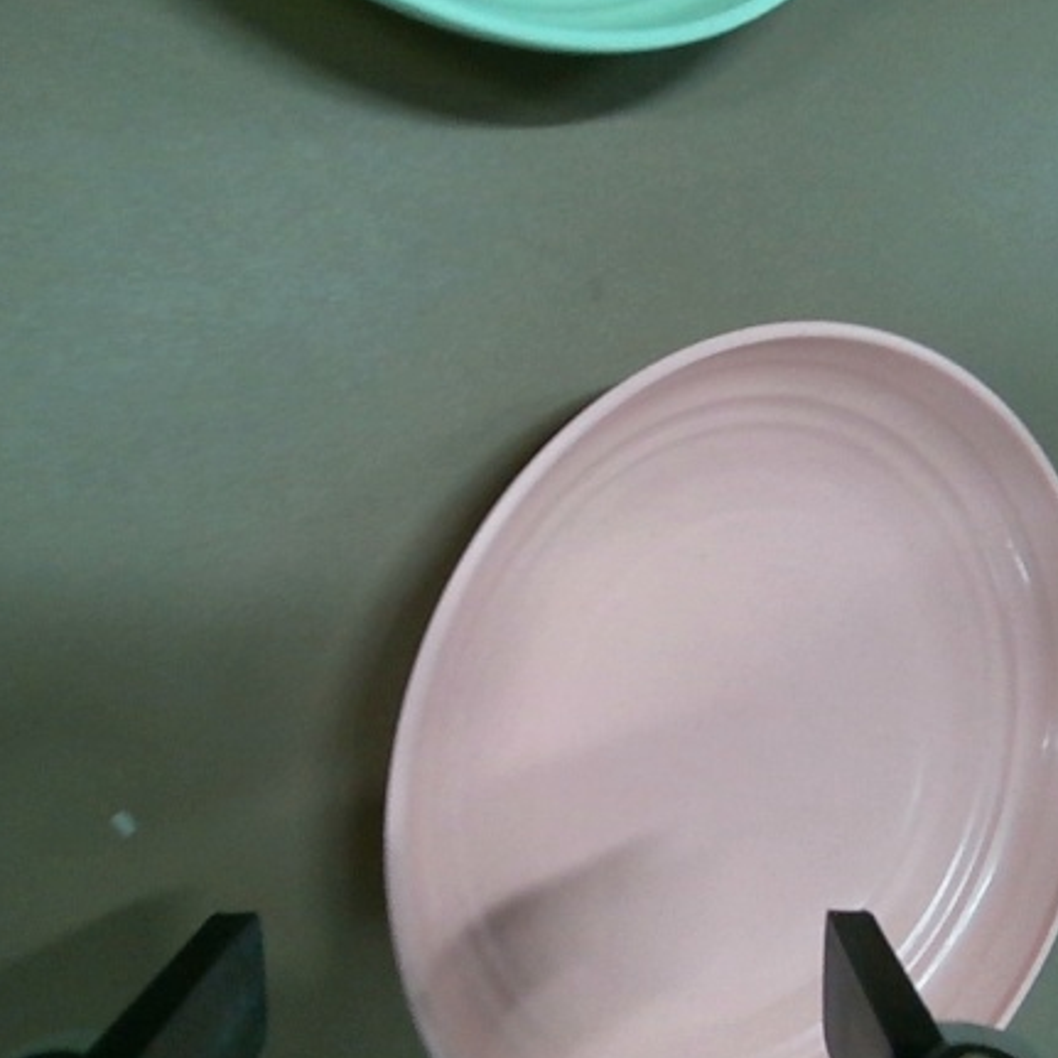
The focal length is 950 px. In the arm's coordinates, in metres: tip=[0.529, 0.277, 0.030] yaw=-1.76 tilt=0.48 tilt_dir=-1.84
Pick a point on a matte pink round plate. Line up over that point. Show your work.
Matte pink round plate: at (759, 735)
Spot straight below the gripper: (483, 865)
Offset right in the picture ≈ 0.074 m
Offset up in the picture ≈ 0.014 m
Picture right, in the arm's axes = (cos(yaw), sin(yaw)) = (cos(-1.76), sin(-1.76)) = (-0.188, -0.982)
Picture up, in the arm's axes = (-sin(yaw), cos(yaw)) = (0.982, -0.188)
Move = offset right × picture right + offset up × picture up = 0.074 × (-0.188, -0.982) + 0.014 × (0.982, -0.188) = (0.000, -0.075) m
Goal = tip + move = (0.529, 0.277) + (0.000, -0.075) = (0.529, 0.202) m
Distance to move = √(0.000² + (-0.075)²) = 0.075 m
Lined up to begin with (within 0.02 m)? 0.075 ≥ 0.02, so no
